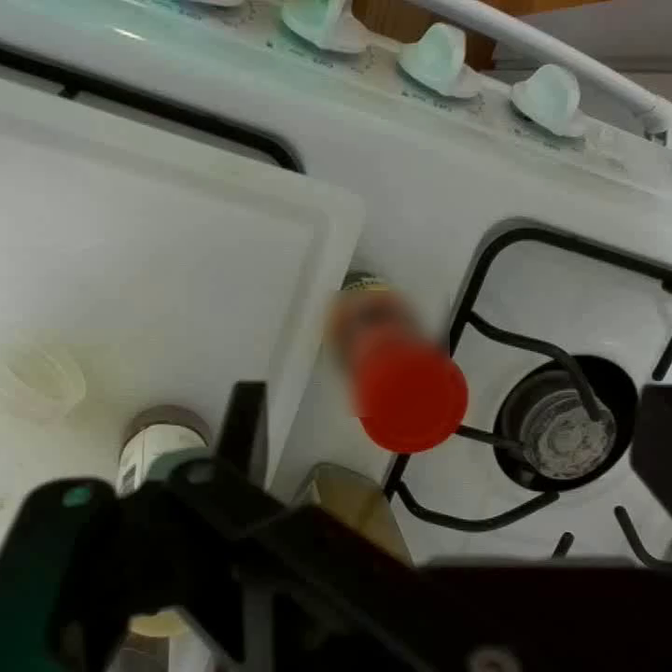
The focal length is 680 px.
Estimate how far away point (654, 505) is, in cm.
47.8
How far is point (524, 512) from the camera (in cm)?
44.4
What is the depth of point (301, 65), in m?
0.32
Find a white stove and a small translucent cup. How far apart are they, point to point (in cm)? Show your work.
White stove: at (407, 211), depth ≈ 34.3 cm
Small translucent cup: at (38, 381), depth ≈ 31.7 cm
Gap across the image ≈ 19.3 cm
Depth gap = 34.3 − 31.7 = 2.6 cm
Straight-line distance = √(gap across the image² + depth gap²) = √(19.3² + 2.6²) = 19.5 cm
